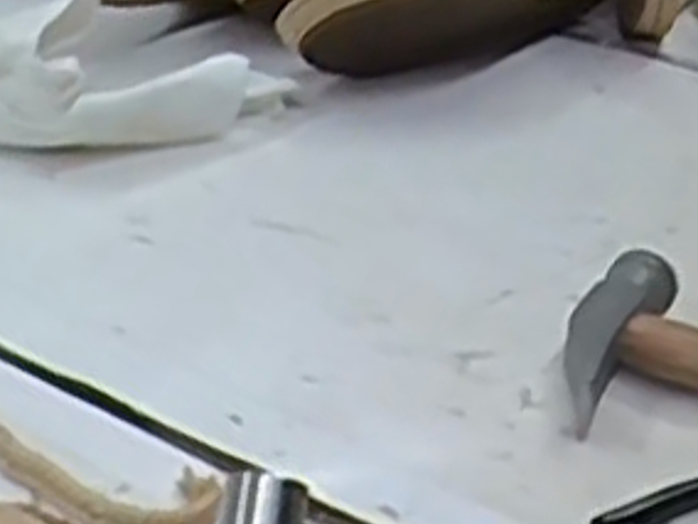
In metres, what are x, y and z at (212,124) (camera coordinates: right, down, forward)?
(-0.063, -0.064, 0.677)

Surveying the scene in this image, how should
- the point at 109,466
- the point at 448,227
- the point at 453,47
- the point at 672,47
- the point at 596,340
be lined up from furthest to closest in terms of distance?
the point at 672,47
the point at 453,47
the point at 448,227
the point at 596,340
the point at 109,466

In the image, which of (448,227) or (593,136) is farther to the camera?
(593,136)

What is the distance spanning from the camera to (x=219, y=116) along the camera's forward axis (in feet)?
2.228

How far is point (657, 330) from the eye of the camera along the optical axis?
515 millimetres

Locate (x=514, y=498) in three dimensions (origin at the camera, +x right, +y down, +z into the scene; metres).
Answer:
(0.052, 0.073, 0.457)

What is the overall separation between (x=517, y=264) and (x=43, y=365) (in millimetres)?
197

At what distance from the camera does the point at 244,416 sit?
19.13 inches

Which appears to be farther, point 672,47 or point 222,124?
point 672,47

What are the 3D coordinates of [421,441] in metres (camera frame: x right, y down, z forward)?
(0.024, 0.058, 0.480)

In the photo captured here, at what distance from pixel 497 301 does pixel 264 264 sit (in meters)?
0.093

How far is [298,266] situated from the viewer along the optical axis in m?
0.586

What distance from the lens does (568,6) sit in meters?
0.814

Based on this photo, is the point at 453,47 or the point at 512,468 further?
the point at 453,47

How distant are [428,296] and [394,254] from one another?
0.118 feet

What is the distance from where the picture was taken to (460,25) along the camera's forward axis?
73.3 cm

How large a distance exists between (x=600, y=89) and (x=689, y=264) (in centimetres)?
18.0

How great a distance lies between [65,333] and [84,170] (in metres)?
0.128

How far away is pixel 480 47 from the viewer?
762 mm

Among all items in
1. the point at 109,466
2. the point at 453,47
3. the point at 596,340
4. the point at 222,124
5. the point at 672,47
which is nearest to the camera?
the point at 109,466

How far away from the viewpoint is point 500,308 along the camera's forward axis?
0.564 meters

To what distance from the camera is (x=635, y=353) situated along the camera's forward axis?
51.6 centimetres

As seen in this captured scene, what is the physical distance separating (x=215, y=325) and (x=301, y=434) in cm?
7.2
